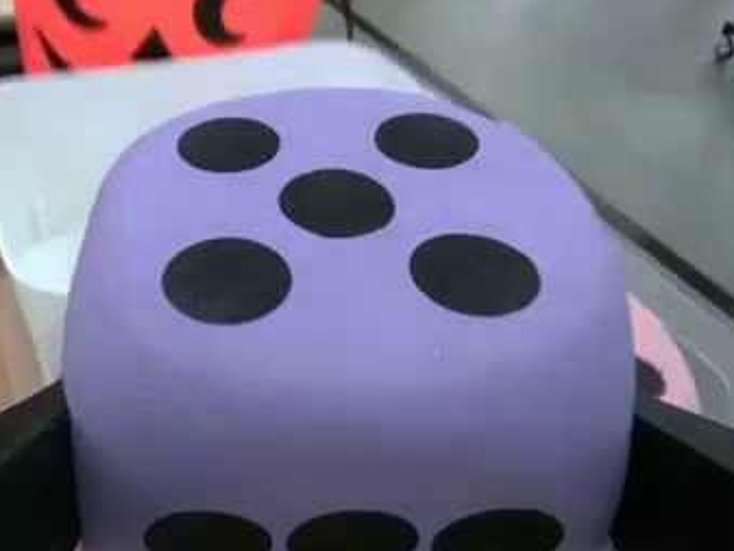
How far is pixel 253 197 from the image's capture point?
95mm

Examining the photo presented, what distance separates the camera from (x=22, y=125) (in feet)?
0.886

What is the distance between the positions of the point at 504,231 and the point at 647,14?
375.2cm

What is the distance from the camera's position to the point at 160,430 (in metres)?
0.080

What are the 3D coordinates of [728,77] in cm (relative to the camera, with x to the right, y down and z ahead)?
(140.8, -78.0, 299.4)

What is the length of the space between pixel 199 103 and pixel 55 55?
0.077m

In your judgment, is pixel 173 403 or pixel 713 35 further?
pixel 713 35

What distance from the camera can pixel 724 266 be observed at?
2007 millimetres

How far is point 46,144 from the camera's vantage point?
282 millimetres

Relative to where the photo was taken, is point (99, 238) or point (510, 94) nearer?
point (99, 238)

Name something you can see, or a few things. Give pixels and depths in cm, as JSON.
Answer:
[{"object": "purple die", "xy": [340, 362], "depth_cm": 8.1}]

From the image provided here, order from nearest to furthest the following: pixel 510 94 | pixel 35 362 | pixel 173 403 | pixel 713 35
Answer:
pixel 173 403, pixel 35 362, pixel 510 94, pixel 713 35

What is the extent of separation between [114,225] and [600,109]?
8.940 ft

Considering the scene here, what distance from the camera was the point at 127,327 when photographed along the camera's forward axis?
8.1 cm

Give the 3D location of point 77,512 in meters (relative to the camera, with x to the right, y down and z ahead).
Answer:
(-0.039, 0.032, 0.090)

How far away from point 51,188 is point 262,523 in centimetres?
25.6

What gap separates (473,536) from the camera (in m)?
0.090

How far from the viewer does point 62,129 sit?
0.929ft
